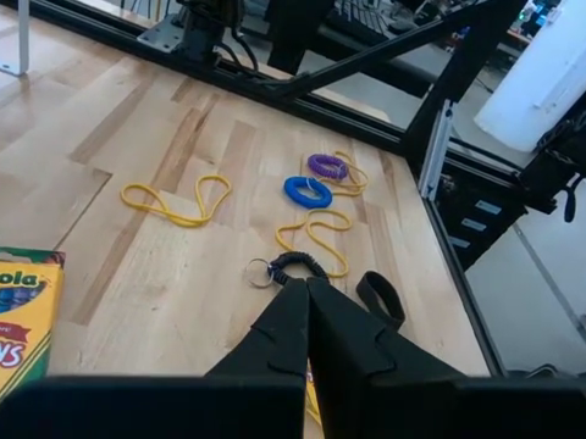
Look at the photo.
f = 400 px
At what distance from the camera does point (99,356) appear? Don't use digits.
two hundred twenty-five millimetres
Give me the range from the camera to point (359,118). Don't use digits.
six hundred fifty-seven millimetres
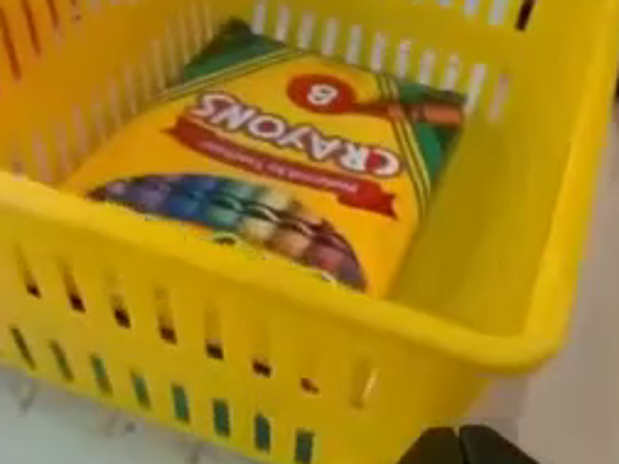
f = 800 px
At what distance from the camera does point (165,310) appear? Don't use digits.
one hundred thirteen millimetres
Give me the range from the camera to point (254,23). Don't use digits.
two hundred thirty-four millimetres
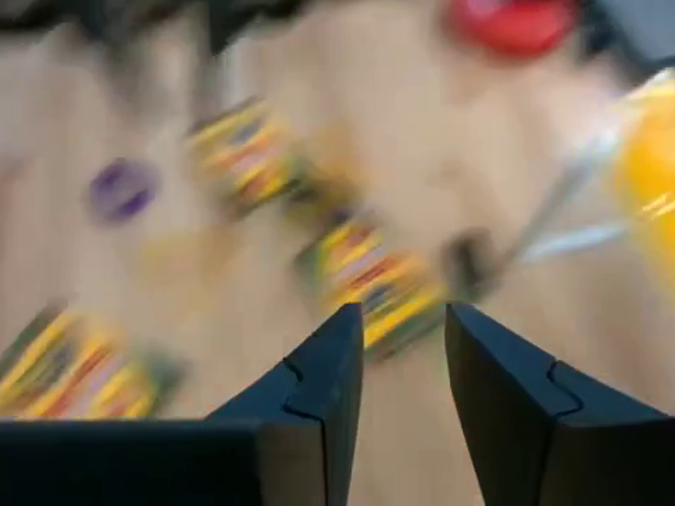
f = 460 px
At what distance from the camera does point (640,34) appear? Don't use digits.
four hundred ninety-one millimetres
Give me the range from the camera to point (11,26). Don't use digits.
five hundred millimetres
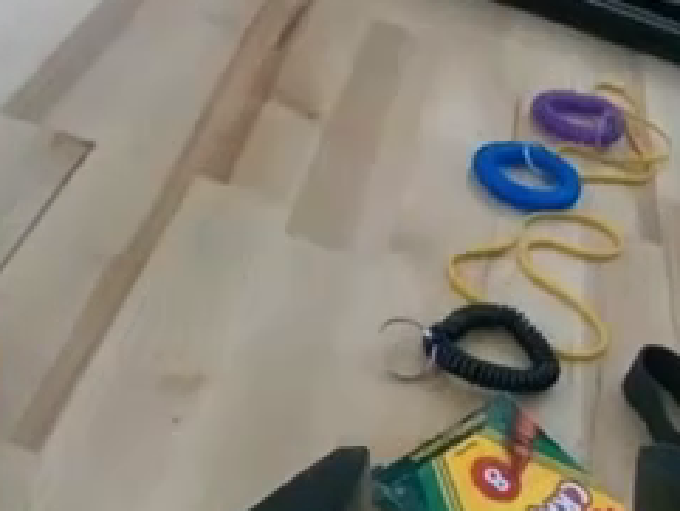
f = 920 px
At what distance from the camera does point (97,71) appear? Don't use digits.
four hundred forty-three millimetres
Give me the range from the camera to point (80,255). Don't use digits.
three hundred fifty-one millimetres
